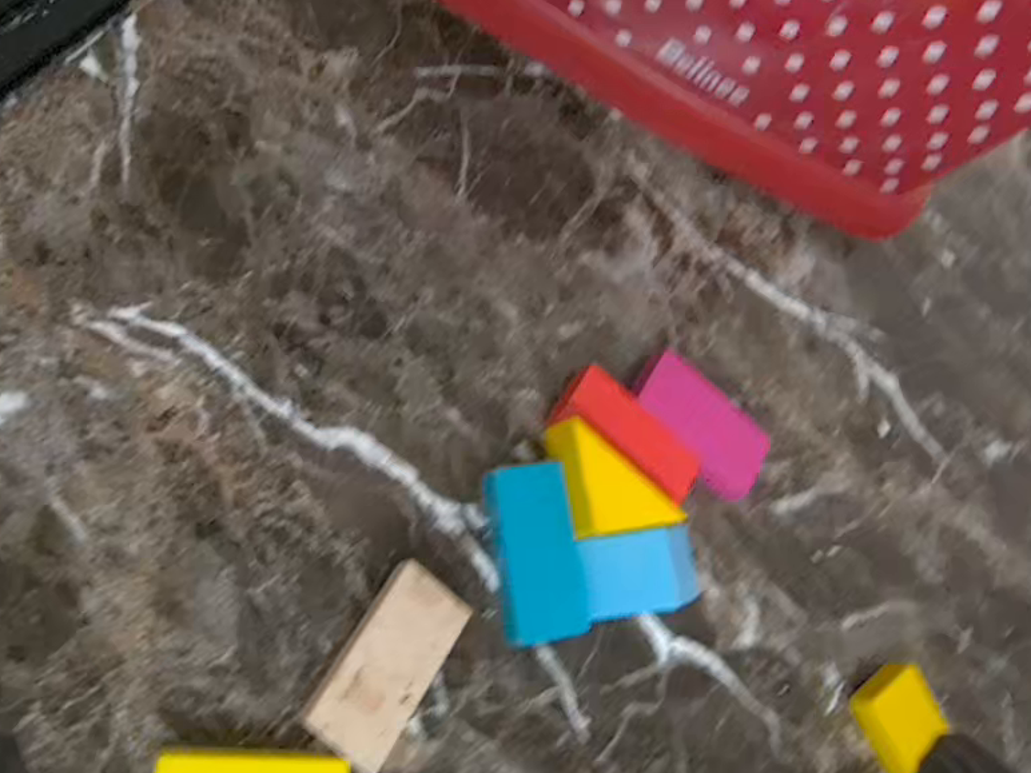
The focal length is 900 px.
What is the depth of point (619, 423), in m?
0.361
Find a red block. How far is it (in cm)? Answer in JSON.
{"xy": [592, 399], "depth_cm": 36.1}
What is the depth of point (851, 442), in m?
0.416
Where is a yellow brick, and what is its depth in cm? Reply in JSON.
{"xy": [903, 722], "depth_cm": 36.5}
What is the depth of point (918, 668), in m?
0.392
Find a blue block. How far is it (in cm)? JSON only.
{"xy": [529, 494], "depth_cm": 34.1}
